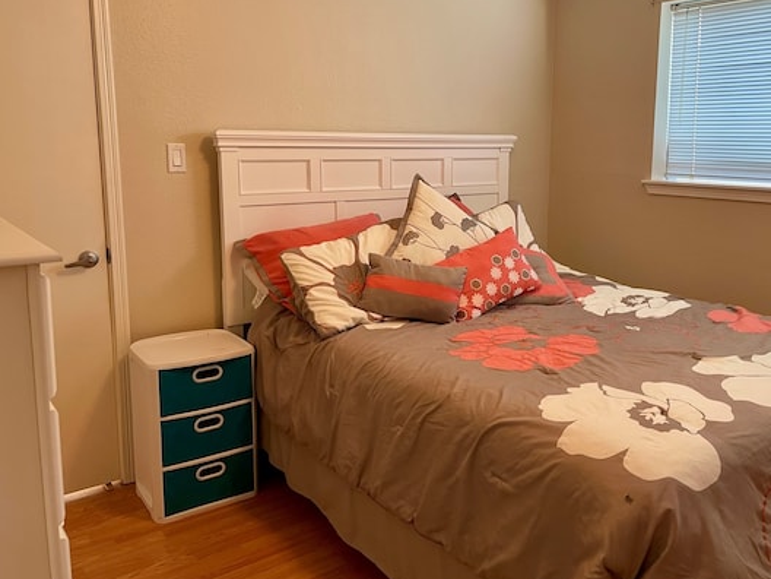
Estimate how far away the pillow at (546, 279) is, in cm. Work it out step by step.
Opposite edges: (516, 298), (572, 298)
Real size ≈ 23.6 cm
Apparent size = 572 − 516 = 56 px
Focal length ≈ 690 px
Depth = focal length × real size ÷ apparent size = 690 × 23.6 ÷ 56 = 290.8 cm
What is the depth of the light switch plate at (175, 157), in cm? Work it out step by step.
Opposite edges: (175, 142), (176, 173)
Real size ≈ 12.1 cm
Apparent size = √((176 − 175)² + (173 − 142)²) = 31 px
Depth = focal length × real size ÷ apparent size = 690 × 12.1 ÷ 31 = 269.3 cm
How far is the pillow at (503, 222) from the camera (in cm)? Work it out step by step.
Opposite edges: (476, 213), (541, 248)
Real size ≈ 34.3 cm
Apparent size = √((541 − 476)² + (248 − 213)²) = 74 px
Depth = focal length × real size ÷ apparent size = 690 × 34.3 ÷ 74 = 319.8 cm
